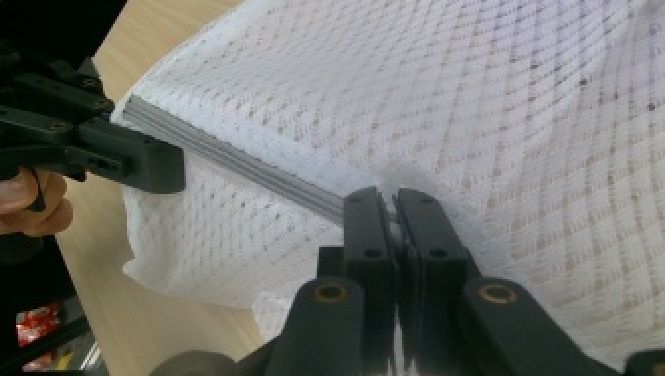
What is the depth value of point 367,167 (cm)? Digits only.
12
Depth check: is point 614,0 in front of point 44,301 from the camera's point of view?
yes
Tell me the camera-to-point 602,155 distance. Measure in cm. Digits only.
13
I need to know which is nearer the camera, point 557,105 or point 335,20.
point 557,105
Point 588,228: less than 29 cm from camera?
yes
